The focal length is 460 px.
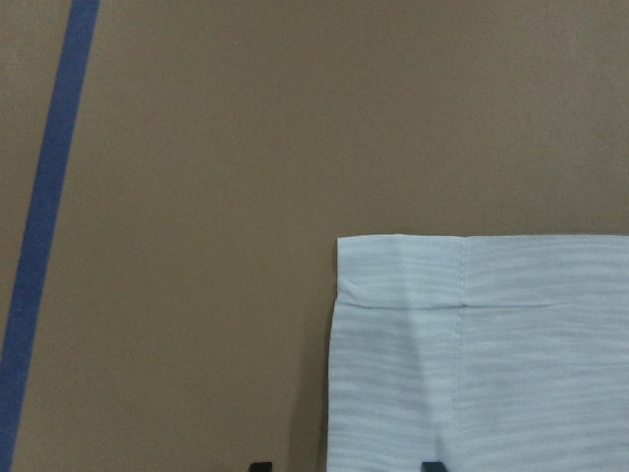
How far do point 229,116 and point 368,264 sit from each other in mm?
77

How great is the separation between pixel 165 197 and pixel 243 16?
7.7 centimetres

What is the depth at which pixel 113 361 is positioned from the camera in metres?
0.16

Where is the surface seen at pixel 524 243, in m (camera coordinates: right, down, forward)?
(0.081, 0.002, 0.178)

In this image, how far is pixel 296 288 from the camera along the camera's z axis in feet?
0.56

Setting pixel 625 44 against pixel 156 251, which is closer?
pixel 156 251

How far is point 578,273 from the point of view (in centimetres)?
17.8

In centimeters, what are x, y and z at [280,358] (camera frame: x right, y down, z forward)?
(-1.3, 4.4, 16.6)

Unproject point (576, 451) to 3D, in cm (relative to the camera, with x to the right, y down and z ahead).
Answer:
(9.8, 8.0, 17.0)

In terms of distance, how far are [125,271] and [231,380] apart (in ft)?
0.18

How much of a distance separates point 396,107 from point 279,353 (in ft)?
0.34

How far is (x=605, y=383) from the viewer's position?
0.17 metres

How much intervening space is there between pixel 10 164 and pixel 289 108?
10.3 centimetres

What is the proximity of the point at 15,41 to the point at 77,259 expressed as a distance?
0.09m

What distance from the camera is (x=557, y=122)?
18.6cm

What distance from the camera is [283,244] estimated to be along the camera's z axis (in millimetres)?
171

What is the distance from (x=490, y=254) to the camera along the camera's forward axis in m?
0.18

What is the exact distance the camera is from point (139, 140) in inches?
6.68

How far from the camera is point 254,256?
0.555ft

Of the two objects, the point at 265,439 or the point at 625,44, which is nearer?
the point at 265,439
